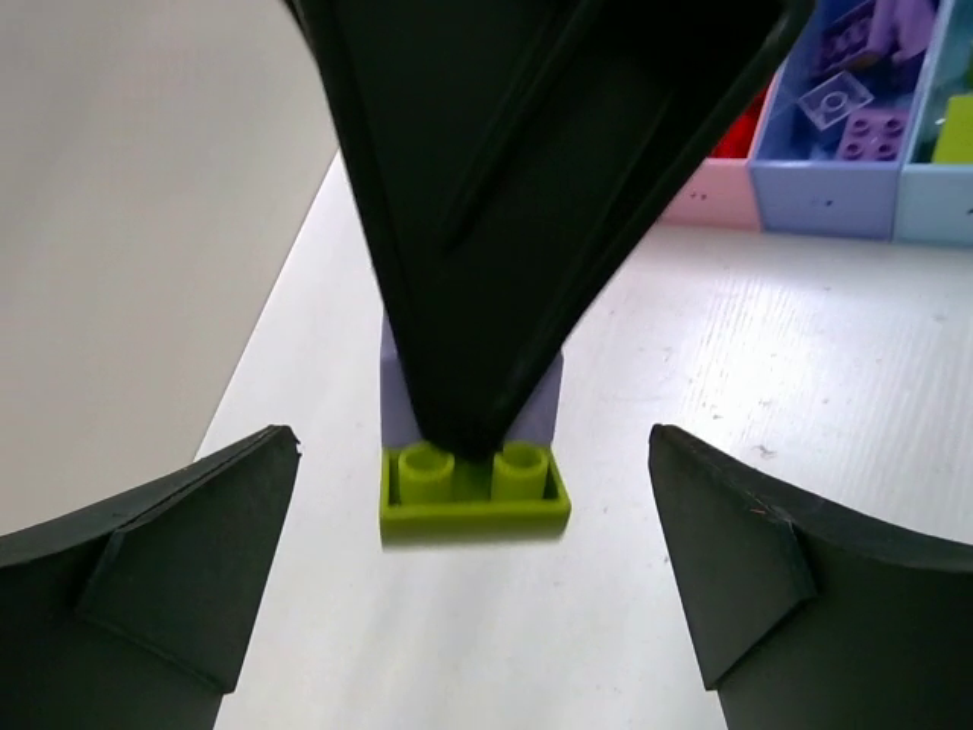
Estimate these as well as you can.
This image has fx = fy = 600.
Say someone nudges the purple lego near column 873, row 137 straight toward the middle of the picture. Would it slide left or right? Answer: Left
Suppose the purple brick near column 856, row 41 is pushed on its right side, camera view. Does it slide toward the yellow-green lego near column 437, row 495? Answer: Yes
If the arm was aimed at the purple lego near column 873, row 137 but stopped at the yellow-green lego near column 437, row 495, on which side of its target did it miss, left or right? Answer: Left
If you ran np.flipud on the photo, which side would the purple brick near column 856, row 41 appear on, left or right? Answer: Right
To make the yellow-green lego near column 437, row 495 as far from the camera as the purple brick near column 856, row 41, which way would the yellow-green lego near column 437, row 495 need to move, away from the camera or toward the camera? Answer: Away from the camera
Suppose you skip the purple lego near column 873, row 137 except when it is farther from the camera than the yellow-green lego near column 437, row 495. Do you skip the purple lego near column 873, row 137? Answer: No
